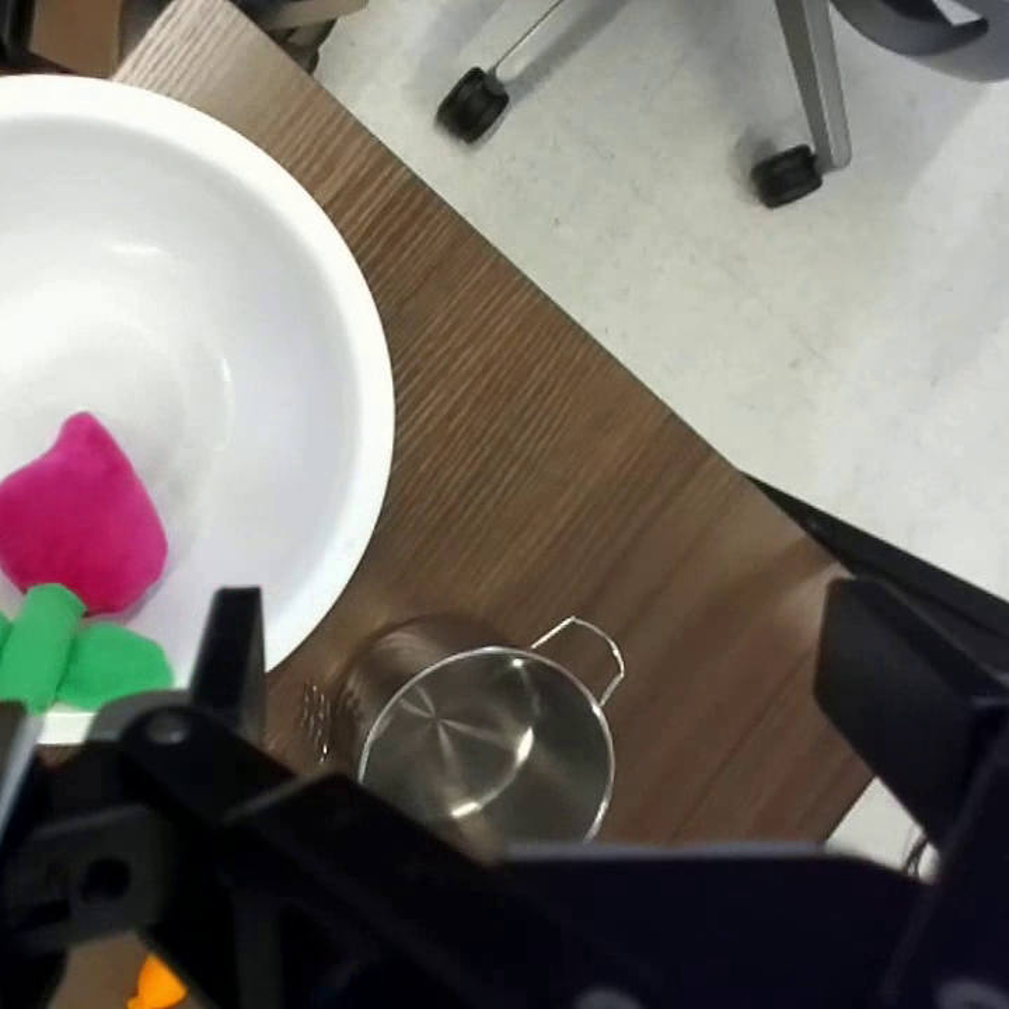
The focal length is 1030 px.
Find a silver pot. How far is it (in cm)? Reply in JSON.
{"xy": [472, 737], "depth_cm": 43.5}
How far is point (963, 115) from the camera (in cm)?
115.8
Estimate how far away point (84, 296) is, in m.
0.38
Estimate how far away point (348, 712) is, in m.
0.42
